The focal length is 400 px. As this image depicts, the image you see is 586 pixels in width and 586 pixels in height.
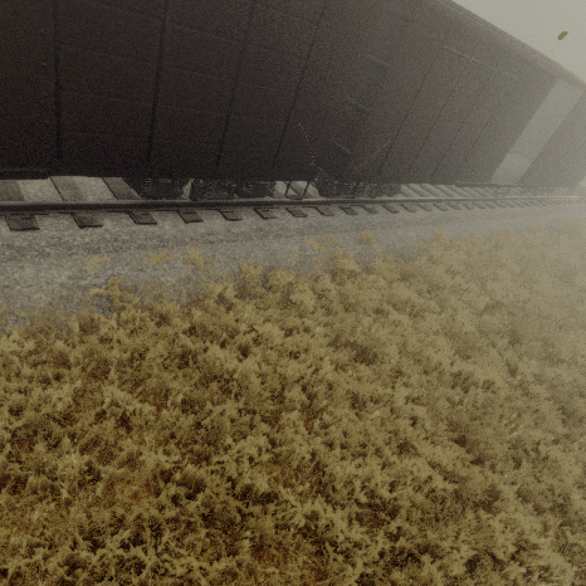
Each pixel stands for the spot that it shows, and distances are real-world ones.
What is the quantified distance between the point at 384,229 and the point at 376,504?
8.51m

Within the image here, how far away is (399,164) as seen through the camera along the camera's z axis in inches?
440

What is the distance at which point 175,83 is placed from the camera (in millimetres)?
6184

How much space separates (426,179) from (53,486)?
12.0m

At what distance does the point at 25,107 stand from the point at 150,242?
2.87m

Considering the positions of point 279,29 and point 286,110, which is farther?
point 286,110

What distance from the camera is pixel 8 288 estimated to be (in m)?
5.54

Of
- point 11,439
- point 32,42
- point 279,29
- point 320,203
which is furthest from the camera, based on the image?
point 320,203

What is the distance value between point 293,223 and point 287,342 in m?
4.05

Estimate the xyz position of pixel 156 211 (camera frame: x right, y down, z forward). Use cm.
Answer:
(-282, -163, 830)

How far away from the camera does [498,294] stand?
11.5 m

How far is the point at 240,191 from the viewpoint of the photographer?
31.1 ft

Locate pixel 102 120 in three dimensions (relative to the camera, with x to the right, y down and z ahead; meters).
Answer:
(-2.73, -2.43, 5.83)

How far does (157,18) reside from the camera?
5.54 m

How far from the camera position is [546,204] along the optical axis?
22404 mm

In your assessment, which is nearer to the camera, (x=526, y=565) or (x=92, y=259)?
(x=526, y=565)

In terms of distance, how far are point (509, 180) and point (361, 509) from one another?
16015mm

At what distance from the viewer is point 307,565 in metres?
4.51

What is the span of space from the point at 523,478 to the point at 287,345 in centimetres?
438

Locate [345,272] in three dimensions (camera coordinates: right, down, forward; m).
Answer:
(1.19, -0.44, 9.54)

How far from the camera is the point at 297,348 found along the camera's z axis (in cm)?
713

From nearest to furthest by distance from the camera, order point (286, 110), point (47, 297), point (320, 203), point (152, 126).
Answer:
point (47, 297) → point (152, 126) → point (286, 110) → point (320, 203)
